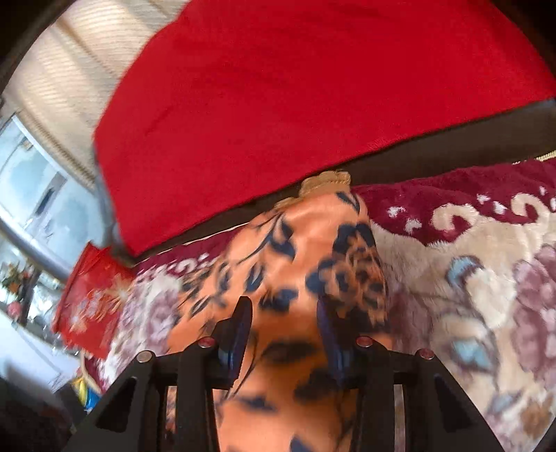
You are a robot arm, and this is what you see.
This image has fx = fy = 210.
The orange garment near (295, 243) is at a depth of 13.8 centimetres.
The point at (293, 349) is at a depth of 10.8 centimetres.
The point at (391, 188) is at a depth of 19.7 centimetres.
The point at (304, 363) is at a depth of 10.1 centimetres.
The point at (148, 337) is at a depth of 27.5 centimetres.
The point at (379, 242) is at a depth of 17.6 centimetres.
